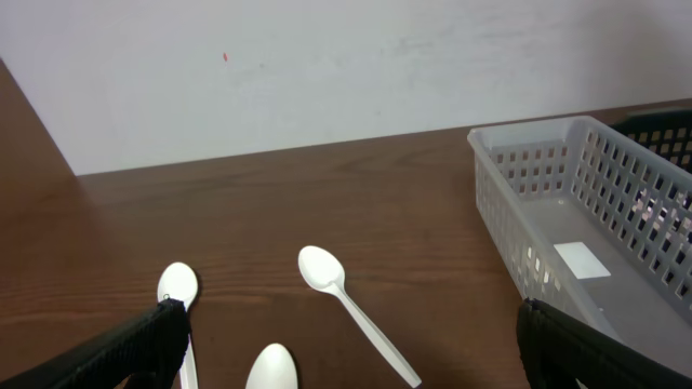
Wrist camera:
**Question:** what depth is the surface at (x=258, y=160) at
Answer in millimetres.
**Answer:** About 586 millimetres.

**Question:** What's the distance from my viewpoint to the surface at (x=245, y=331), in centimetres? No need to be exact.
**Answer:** About 30 centimetres.

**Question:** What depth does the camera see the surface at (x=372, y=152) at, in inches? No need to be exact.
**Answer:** About 22 inches.

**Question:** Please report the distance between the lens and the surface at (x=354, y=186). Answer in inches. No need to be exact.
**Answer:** About 19 inches.

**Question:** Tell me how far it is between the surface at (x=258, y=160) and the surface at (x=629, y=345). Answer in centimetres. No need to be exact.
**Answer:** About 51 centimetres.

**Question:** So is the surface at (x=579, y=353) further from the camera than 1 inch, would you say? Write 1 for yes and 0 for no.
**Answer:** 1

